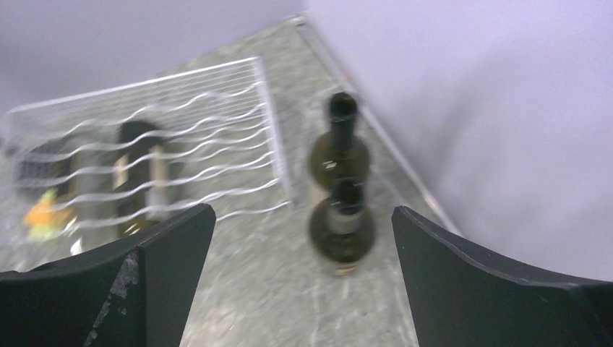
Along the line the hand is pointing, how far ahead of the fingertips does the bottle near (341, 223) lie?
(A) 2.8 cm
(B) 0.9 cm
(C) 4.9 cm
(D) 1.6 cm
(C) 4.9 cm
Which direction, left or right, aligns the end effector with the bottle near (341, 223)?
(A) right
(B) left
(A) right
